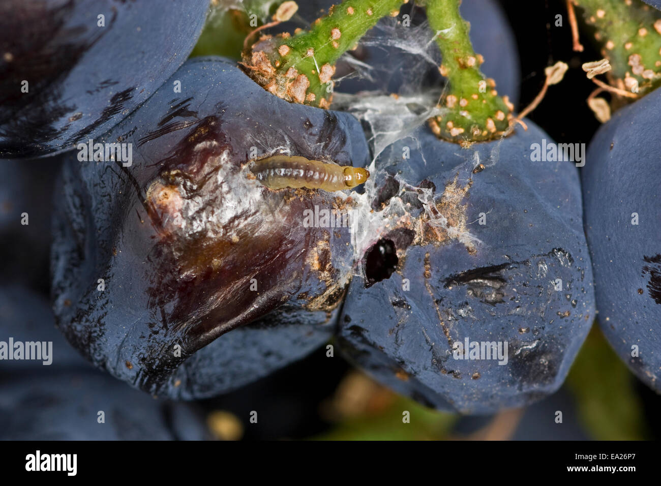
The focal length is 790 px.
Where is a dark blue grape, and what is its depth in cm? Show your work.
Position in the image: (203, 241)
Opposite edges: (126, 381), (277, 98)
Span in pixels = √((277 − 126)² + (381 − 98)²) = 321 px
Physical span ≈ 1.6 cm
Distance = focal length × physical span / span in pixels = 790 × 1.6 / 321 = 3.9 cm
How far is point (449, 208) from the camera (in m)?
0.041
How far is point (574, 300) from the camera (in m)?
0.043
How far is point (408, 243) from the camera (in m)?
0.041
